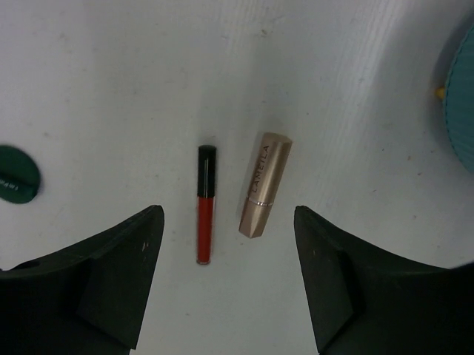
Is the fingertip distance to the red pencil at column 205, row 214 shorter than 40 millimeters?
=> no
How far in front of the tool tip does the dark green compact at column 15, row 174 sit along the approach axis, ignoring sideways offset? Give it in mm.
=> 69
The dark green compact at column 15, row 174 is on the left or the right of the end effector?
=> left
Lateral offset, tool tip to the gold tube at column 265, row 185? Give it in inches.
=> 1.0 to the right
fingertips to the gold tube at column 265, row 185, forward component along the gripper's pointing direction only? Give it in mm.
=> 46
